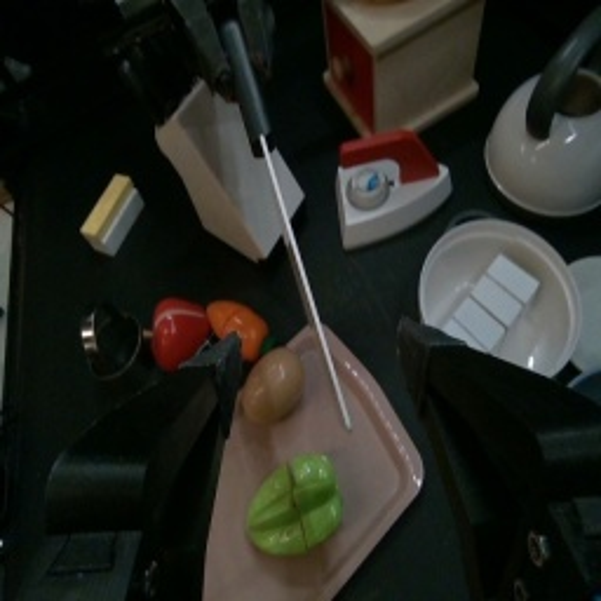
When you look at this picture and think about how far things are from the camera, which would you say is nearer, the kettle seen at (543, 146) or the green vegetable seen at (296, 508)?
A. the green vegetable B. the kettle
A. the green vegetable
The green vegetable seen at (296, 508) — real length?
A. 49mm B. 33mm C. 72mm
C. 72mm
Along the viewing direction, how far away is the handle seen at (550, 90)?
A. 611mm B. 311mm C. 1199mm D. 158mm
B. 311mm
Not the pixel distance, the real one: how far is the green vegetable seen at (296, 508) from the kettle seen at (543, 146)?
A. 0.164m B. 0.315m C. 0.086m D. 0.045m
B. 0.315m
